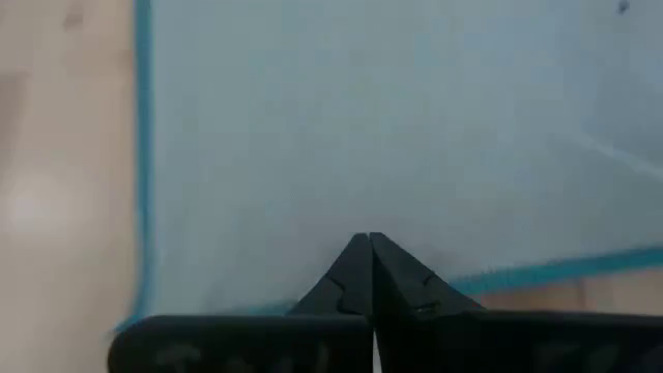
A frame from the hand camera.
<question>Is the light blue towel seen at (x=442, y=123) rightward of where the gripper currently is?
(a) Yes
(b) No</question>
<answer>a</answer>
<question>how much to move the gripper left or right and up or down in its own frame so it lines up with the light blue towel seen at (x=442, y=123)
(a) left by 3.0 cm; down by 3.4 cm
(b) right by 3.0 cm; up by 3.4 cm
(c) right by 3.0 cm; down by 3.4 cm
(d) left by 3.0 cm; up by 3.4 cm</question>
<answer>b</answer>
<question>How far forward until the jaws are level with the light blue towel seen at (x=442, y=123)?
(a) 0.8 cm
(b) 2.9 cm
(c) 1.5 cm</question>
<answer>b</answer>
